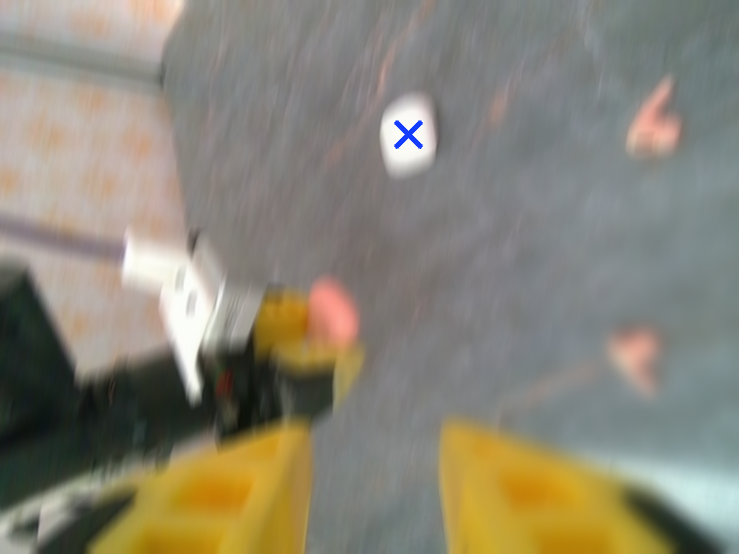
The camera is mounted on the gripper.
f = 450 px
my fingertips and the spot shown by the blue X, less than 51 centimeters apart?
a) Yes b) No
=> a) Yes
